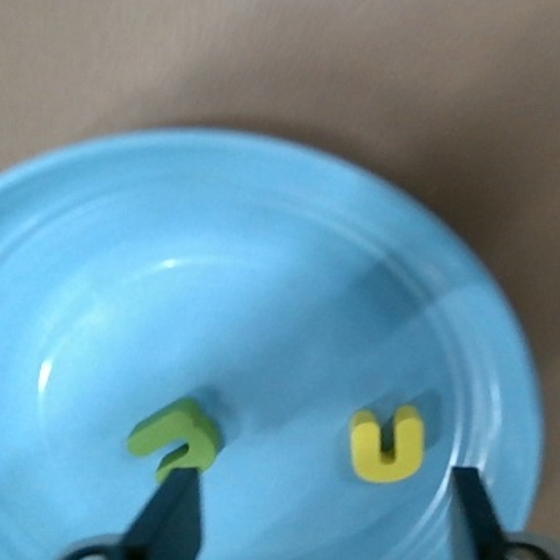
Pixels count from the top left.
What lateral and vertical jog brings the TCP onto the line toward the blue plate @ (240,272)? Round it.
Left 1 inch / up 2 inches
Range to the blue plate? Round it.
7 inches
